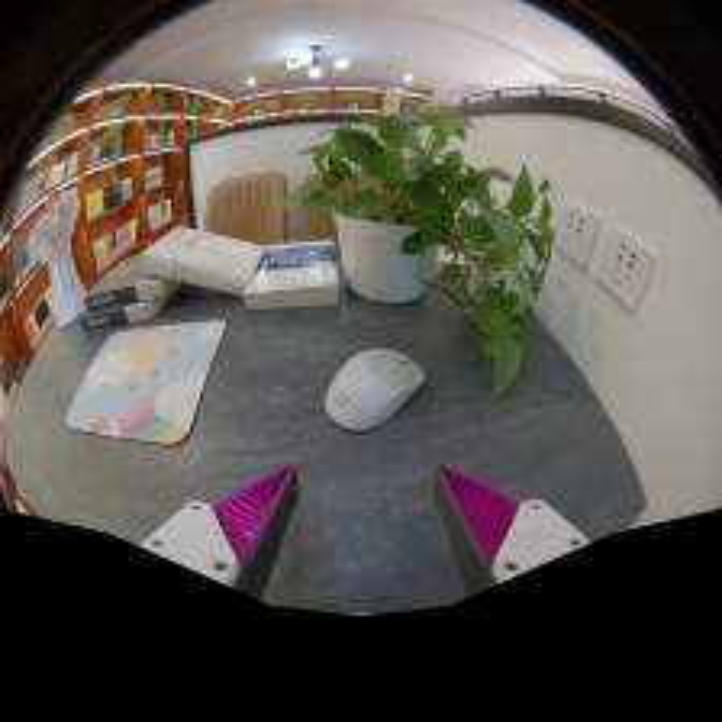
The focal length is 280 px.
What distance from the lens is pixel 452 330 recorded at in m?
0.378

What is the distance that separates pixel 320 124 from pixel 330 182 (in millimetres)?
1088

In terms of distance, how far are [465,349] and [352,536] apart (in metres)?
0.264

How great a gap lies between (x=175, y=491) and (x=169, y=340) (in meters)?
0.237

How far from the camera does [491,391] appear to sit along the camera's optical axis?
29.5 cm

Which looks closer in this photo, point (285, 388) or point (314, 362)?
point (285, 388)

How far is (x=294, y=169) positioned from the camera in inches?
43.13

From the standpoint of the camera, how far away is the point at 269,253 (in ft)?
1.603

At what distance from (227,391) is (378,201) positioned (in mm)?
258

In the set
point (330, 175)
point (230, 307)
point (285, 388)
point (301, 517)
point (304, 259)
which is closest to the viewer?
point (301, 517)

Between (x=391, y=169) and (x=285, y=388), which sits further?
(x=285, y=388)

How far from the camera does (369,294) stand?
41.3 centimetres

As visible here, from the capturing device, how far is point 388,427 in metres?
0.258

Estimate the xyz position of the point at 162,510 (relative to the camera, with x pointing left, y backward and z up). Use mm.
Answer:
(173, -169, -131)

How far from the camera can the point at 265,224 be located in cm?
112.2

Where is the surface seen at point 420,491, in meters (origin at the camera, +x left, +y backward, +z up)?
(-0.048, -0.209, -0.107)

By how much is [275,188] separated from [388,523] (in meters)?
1.294

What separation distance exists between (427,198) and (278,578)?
14.21 inches

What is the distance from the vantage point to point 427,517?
192mm

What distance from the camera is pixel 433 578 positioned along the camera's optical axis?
153 millimetres

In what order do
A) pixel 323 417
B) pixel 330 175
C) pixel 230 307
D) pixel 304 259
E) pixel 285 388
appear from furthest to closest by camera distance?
1. pixel 304 259
2. pixel 230 307
3. pixel 330 175
4. pixel 285 388
5. pixel 323 417

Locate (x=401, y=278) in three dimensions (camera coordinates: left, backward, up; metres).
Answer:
(-0.056, -0.385, 0.115)

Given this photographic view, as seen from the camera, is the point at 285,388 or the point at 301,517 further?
the point at 285,388
